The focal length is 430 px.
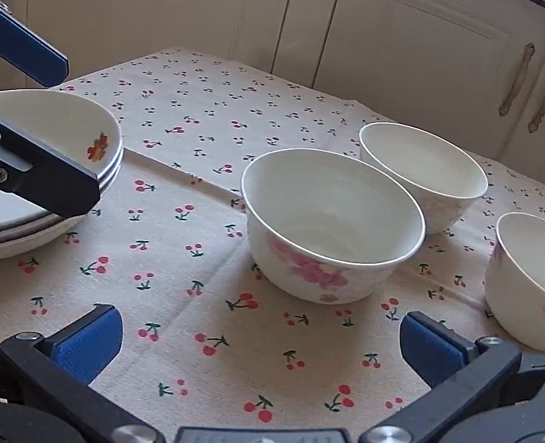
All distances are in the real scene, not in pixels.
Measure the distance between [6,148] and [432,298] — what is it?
0.840 feet

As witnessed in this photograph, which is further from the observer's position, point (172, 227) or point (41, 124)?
point (41, 124)

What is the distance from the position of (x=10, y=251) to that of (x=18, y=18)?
113.1 cm

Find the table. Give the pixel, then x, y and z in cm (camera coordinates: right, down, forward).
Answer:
[185,93], at (-9.6, -14.1, 45.6)

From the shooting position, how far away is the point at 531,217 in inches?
11.08

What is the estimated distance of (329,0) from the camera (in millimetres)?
691

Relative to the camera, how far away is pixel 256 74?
1.811 ft

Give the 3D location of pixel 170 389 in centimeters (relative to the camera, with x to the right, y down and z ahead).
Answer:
(-4.6, 7.6, 18.1)

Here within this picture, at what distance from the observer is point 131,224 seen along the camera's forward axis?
0.889 ft

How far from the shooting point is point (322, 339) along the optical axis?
22.8cm

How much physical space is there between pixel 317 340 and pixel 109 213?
15.8 cm

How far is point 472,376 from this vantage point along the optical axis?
75 mm

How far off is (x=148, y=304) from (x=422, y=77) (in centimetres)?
65.3

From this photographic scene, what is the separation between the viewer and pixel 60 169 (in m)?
0.116

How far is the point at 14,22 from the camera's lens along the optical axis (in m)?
0.154

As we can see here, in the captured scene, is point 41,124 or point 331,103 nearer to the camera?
point 41,124

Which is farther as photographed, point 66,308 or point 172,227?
point 172,227

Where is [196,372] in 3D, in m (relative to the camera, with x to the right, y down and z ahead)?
(-0.036, 0.071, 0.193)
